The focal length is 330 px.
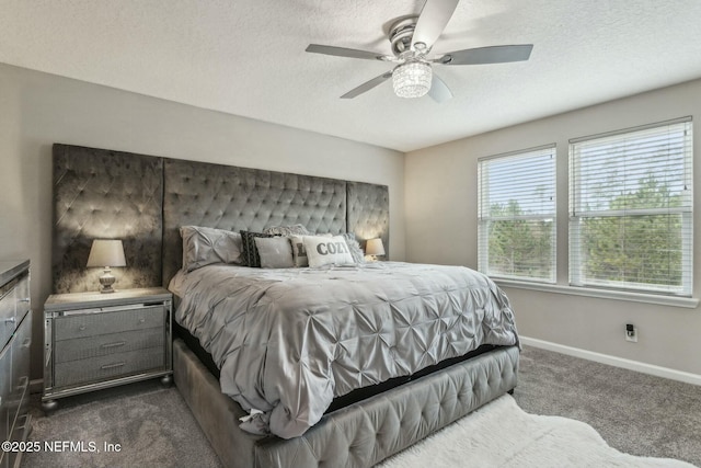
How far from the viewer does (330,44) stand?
2.25 meters

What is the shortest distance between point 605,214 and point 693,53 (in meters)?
1.38

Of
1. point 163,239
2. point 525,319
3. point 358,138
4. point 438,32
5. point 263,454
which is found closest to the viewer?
point 263,454

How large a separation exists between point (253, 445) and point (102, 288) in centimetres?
211

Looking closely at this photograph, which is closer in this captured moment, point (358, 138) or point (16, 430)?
point (16, 430)

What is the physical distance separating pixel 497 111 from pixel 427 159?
4.79 ft

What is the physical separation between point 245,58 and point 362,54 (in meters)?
0.96

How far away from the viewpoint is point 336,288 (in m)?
1.73

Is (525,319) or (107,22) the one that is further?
(525,319)

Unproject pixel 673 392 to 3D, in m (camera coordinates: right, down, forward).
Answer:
(2.46, 1.21, 2.56)

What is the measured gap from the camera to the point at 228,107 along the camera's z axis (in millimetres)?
3344

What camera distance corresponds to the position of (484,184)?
4.20 m

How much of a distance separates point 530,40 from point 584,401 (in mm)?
2529

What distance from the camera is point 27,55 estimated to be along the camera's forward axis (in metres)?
2.37

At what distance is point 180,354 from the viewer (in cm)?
243

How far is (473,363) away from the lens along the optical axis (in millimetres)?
2180

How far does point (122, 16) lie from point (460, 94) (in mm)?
2588

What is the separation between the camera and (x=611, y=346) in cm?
315

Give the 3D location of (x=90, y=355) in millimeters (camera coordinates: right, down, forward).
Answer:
(-1804, 843, 2322)

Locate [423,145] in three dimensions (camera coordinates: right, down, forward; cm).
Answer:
(103, -126, 475)

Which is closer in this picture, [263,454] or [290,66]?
[263,454]

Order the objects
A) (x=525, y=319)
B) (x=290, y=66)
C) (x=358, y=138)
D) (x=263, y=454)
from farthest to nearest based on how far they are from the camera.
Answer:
(x=358, y=138) > (x=525, y=319) > (x=290, y=66) > (x=263, y=454)

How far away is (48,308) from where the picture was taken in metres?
2.20
